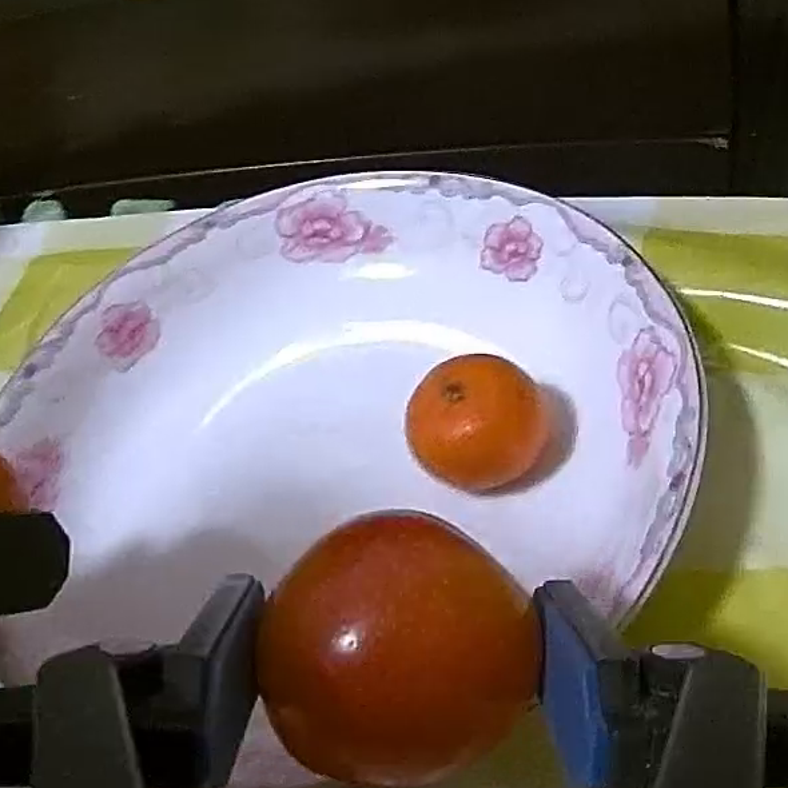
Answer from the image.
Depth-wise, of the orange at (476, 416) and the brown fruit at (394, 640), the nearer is the brown fruit.
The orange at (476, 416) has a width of 33 mm.
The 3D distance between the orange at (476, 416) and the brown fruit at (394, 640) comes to 108 mm.
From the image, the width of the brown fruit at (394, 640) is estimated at 37 mm.
